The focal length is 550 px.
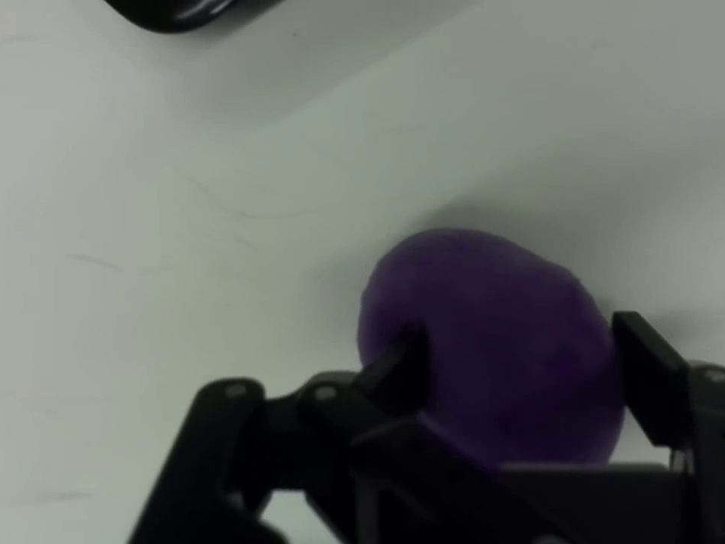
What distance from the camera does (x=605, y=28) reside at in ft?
0.55

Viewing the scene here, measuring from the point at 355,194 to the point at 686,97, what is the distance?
0.11 m

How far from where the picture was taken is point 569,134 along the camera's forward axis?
0.573ft

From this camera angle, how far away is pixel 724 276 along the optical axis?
0.16 metres

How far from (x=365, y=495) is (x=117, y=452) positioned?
185 millimetres

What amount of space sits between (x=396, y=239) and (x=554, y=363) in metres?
0.07

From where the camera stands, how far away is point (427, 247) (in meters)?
0.17

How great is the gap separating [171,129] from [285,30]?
6.1 centimetres

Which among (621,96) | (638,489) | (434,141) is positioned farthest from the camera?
(434,141)

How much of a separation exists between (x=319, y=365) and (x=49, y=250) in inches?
5.28

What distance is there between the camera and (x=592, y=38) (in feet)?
0.56

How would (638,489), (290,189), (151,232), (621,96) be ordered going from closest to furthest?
(638,489) < (621,96) < (290,189) < (151,232)

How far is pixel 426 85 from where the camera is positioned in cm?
19.0

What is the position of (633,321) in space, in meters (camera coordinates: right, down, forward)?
(0.075, 0.014, 0.147)

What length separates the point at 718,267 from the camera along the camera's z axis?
0.531 ft

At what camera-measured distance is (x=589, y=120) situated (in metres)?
0.17

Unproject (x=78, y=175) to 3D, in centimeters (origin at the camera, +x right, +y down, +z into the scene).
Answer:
(-11.9, -4.1, 24.4)

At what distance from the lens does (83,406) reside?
25.2 cm

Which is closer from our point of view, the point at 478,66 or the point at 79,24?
the point at 478,66

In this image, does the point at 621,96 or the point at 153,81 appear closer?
the point at 621,96

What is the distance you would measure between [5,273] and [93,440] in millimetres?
85

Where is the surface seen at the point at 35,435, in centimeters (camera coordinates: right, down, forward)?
(-14.7, 7.4, 26.2)
